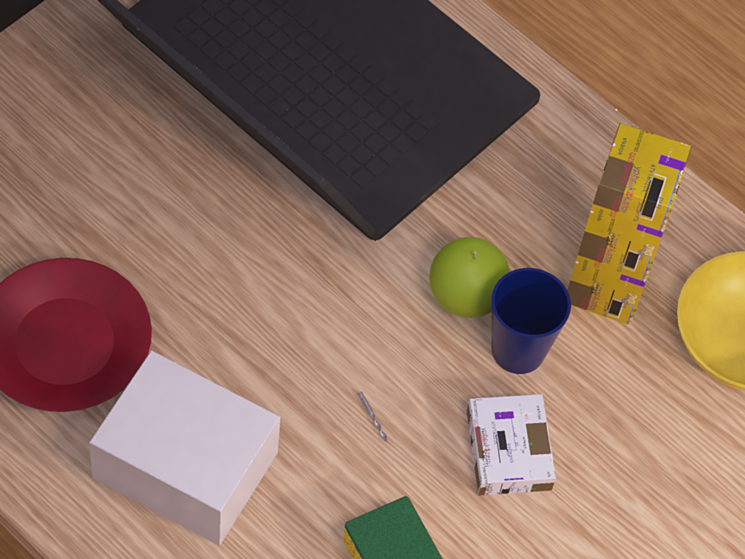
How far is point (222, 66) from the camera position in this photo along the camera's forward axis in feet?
7.220

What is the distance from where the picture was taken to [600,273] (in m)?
2.042

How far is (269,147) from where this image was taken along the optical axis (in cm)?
205.8

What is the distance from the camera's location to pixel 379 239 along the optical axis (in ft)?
6.975

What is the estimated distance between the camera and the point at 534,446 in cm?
200.0

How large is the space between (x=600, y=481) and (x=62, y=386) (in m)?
0.497

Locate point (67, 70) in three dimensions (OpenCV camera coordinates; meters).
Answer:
(-0.302, -0.206, 2.201)

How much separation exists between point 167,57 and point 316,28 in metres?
0.257

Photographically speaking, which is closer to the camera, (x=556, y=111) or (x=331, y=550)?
(x=331, y=550)

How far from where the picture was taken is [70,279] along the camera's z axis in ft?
6.793

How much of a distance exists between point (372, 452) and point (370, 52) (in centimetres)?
43.6

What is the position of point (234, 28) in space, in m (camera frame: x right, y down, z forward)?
(-0.138, -0.251, 2.224)

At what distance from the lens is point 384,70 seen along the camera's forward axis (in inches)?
87.12

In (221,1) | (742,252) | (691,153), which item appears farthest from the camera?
(691,153)

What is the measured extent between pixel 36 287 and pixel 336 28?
0.416 meters

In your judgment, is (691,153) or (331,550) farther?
(691,153)

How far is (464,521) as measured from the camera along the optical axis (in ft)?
6.527
